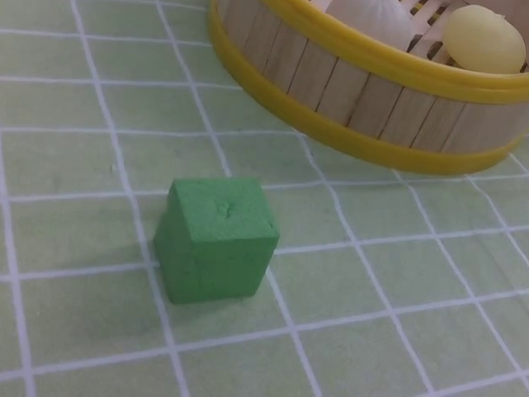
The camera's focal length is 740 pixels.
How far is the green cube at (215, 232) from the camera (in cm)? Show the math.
Real span ≈ 4.6 cm
Edge pixels: (215, 179), (217, 299)
Span in the image = √((217 − 215)² + (299 − 179)²) = 120 px
Distance from the camera = focal length × real span / span in the image = 740 × 4.6 / 120 = 28.4 cm
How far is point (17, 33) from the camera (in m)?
0.371
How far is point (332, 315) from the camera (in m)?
0.305
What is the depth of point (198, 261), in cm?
27.1
